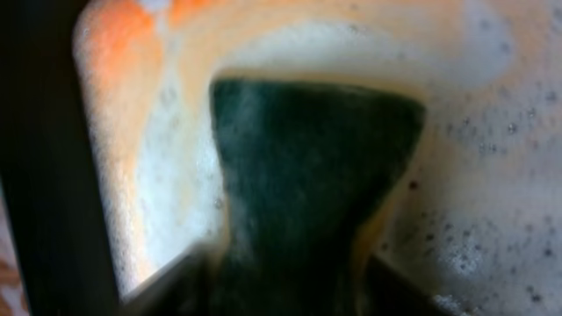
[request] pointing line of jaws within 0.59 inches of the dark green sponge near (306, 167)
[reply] No
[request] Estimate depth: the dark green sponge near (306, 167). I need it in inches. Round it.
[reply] 3
